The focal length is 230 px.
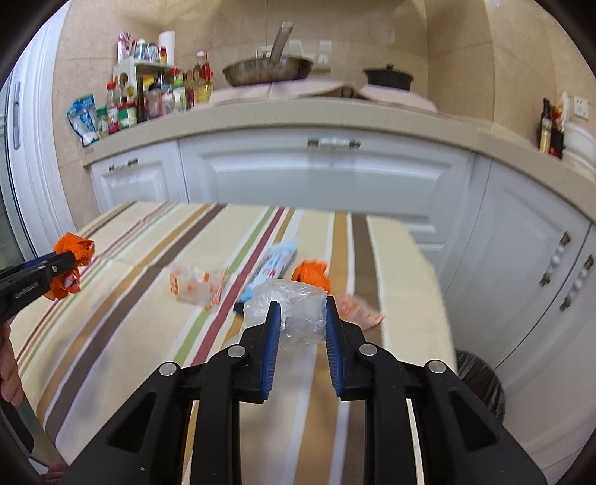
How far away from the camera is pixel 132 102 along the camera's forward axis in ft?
1.47

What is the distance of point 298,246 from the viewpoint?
0.33 metres

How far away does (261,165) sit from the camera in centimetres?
52.2

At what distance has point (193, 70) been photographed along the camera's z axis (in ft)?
1.96

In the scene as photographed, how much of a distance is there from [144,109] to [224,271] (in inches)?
25.00

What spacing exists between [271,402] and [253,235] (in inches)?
10.31

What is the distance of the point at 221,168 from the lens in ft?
1.73

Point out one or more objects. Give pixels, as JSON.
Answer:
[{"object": "printed wrapper", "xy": [358, 309]}, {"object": "black-lined bin", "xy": [480, 376]}]

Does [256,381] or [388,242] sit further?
[388,242]

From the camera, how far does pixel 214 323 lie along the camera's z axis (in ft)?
0.70

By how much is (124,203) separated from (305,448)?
72.9cm

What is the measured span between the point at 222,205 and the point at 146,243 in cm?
18.4

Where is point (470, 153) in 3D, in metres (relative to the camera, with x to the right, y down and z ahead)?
(0.466, -0.269, 0.459)

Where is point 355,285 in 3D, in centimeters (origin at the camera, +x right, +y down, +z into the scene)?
(6.3, 4.1, 26.2)

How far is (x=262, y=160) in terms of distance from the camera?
515mm

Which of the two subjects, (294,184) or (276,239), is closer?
(276,239)

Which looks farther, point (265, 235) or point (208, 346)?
point (265, 235)

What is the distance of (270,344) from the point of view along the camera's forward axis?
0.275ft
